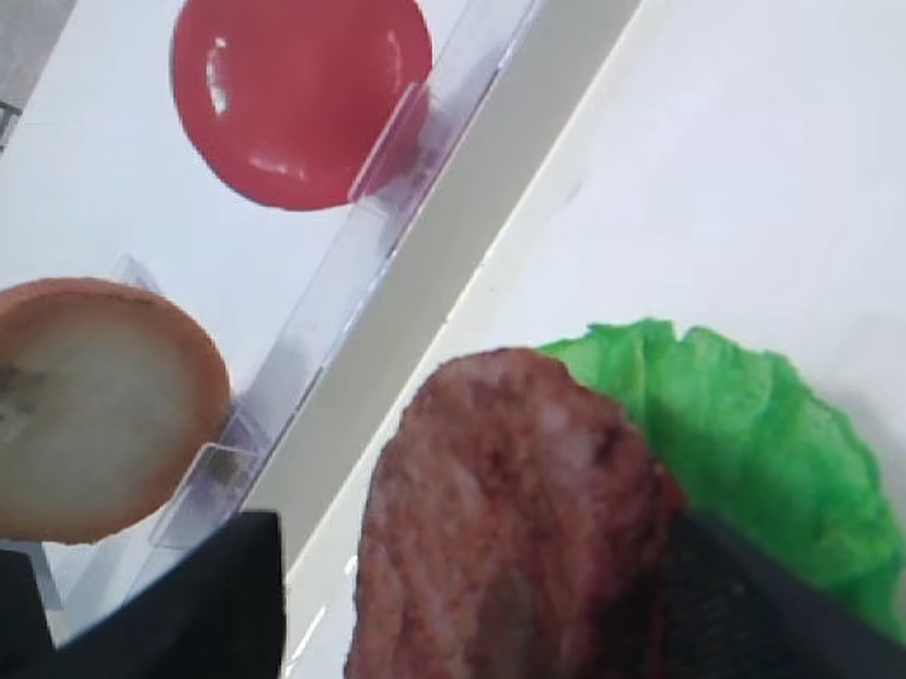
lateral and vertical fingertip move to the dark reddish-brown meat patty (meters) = right: 0.004 / down: 0.010
